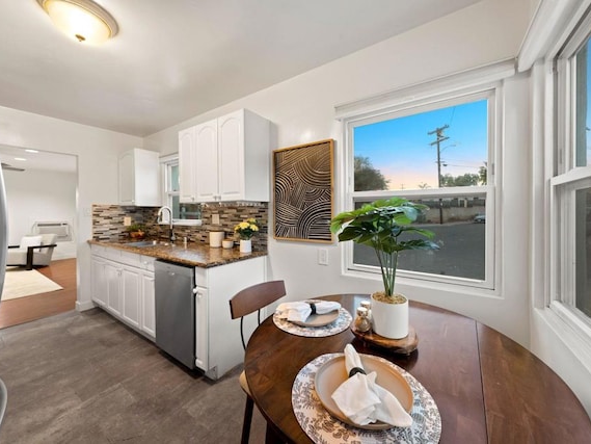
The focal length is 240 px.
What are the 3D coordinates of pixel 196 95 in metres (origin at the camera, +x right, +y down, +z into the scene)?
(-0.96, -1.25, 2.44)

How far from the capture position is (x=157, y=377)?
1890 mm

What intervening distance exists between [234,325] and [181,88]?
2.19 metres

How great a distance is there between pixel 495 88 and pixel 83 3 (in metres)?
2.30

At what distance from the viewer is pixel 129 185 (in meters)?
3.39

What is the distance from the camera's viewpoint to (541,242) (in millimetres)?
1136

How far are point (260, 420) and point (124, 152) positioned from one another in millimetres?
3725

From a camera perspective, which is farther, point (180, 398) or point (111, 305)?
point (111, 305)

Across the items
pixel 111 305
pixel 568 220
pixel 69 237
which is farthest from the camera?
pixel 69 237

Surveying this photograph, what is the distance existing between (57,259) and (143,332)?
6.14 m

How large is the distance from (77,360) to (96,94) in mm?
2417

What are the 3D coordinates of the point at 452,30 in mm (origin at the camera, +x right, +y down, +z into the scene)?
(947, -1148, 1414)

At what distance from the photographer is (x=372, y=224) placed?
2.92 ft

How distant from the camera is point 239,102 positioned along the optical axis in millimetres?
2536

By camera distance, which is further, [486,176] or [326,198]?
[326,198]

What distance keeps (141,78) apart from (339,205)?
6.59 ft

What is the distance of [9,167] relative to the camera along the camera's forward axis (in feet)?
17.8

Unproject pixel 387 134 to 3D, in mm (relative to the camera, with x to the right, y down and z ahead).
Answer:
(688, -643, 1759)

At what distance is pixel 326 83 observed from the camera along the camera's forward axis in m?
1.93

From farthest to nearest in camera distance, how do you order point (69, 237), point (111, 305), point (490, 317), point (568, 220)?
point (69, 237) > point (111, 305) > point (490, 317) > point (568, 220)

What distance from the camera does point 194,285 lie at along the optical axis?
1.87m

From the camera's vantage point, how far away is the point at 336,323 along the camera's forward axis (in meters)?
1.11

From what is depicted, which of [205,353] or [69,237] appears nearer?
[205,353]
